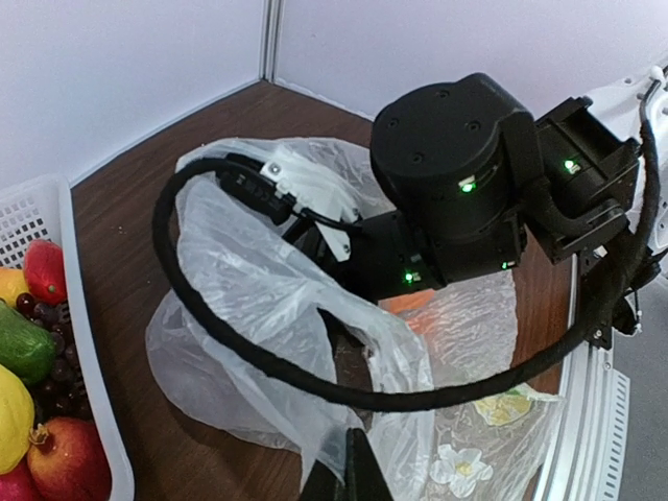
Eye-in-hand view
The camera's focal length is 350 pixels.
1. checking depth order, the basket near (86,344) or the point at (645,306) nearer the camera? Use a full sentence.
Between the basket near (86,344) and the point at (645,306), the one that comes first in depth is the basket near (86,344).
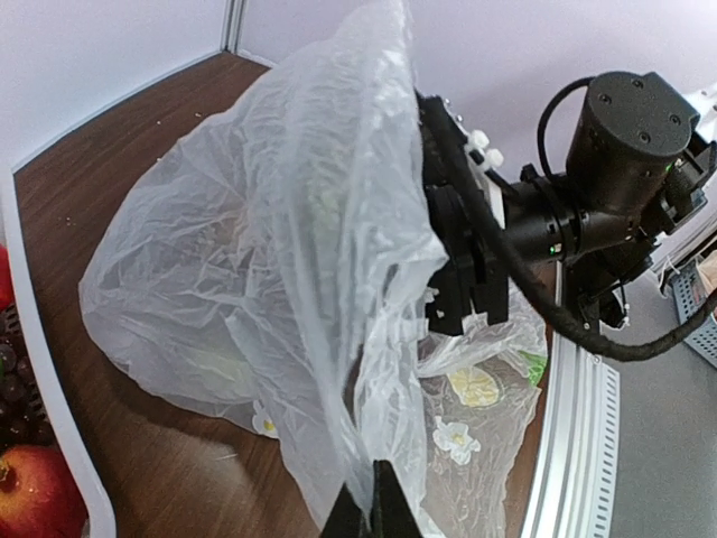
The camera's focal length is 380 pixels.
2. checking depth order, the point at (93,103) or the point at (58,308) nearer the camera? Use a full sentence.
Between the point at (93,103) and the point at (58,308), the one that comes first in depth is the point at (58,308).
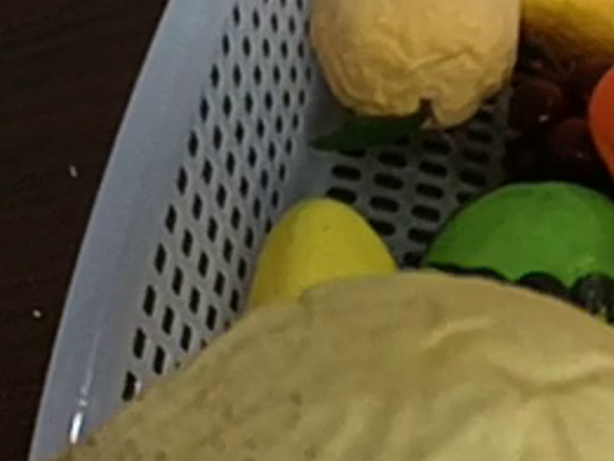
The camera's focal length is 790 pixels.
3. checking depth order, the point at (532,429) or the white lattice basket near (229,97) nearer the camera? Use a full sentence.
Between the point at (532,429) and the white lattice basket near (229,97), the one that comes first in depth is the point at (532,429).
